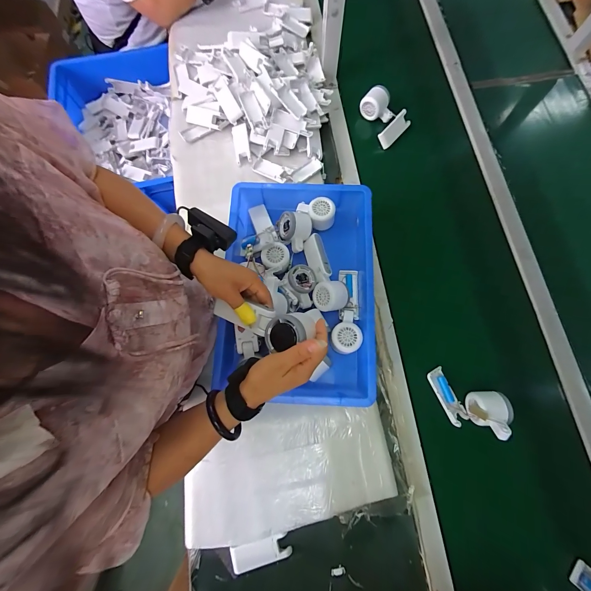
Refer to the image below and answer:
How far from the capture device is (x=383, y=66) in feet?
2.57

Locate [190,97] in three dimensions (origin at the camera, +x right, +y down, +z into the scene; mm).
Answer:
(-271, -513, 696)

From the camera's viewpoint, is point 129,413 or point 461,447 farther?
point 461,447

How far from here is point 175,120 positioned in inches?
27.58

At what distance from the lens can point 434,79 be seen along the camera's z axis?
752mm

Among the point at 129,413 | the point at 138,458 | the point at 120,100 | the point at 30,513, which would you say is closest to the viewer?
the point at 30,513

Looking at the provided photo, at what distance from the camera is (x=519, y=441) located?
0.60 meters

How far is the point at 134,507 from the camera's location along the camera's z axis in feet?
1.02

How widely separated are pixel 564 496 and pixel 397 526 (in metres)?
0.34

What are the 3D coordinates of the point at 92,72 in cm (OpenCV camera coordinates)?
(-66.1, -72.8, 87.8)

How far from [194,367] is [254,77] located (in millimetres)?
664

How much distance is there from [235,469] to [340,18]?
0.97 metres

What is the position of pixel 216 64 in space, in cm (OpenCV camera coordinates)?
(-19.4, -56.6, 65.9)

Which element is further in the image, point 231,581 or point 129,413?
point 231,581

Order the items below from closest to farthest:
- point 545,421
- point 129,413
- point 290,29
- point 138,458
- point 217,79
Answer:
point 129,413, point 138,458, point 545,421, point 217,79, point 290,29

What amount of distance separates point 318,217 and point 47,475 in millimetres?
519

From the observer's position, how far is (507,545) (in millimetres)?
491

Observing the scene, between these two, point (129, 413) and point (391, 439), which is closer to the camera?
point (129, 413)

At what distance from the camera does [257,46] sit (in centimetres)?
66.5

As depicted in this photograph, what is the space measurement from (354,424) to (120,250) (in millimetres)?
476

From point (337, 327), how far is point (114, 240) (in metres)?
0.37

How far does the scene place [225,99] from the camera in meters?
0.66

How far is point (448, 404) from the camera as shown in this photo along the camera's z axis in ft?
1.68
